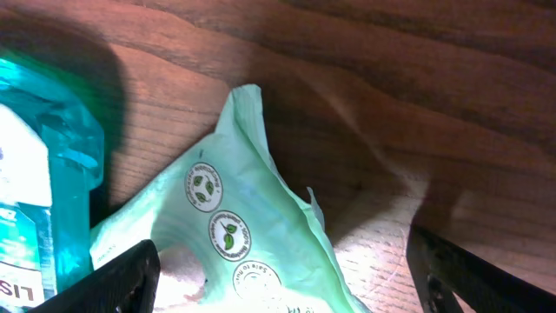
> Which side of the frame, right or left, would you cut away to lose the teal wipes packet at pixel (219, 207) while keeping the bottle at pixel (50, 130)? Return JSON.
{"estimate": "right"}
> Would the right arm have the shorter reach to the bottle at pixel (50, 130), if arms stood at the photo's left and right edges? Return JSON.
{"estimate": "no"}
